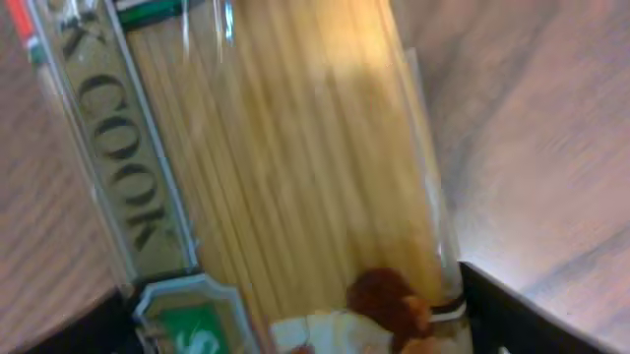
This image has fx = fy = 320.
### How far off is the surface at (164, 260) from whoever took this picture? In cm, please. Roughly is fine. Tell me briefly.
About 7cm.

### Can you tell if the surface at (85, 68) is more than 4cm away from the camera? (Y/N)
Y.

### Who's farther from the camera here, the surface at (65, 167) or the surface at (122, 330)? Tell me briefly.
I think the surface at (65, 167).

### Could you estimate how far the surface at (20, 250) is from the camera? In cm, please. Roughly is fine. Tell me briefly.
Approximately 10cm.

